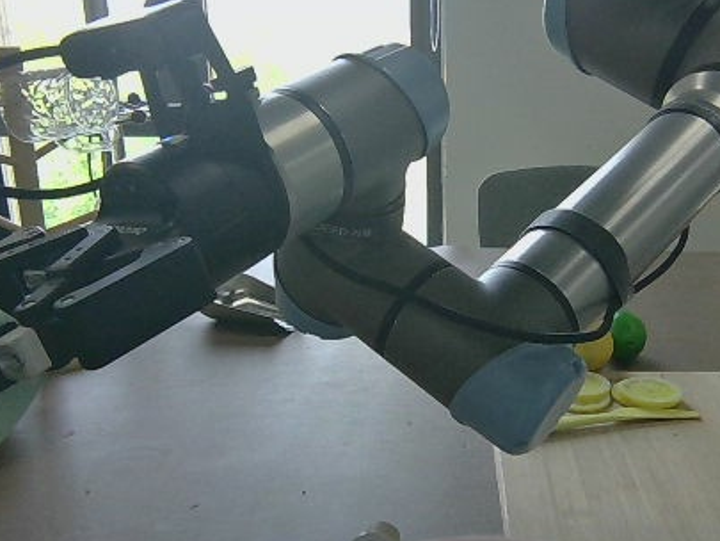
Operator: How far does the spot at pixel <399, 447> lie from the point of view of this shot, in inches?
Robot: Depth: 28.7 in.
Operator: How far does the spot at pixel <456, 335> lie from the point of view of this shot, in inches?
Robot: Depth: 17.4 in.
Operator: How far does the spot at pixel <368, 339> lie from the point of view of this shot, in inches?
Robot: Depth: 18.5 in.
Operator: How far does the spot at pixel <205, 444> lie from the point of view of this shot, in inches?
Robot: Depth: 29.5 in.
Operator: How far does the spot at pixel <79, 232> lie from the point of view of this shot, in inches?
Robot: Depth: 14.3 in.
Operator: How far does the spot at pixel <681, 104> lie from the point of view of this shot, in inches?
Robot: Depth: 21.3 in.
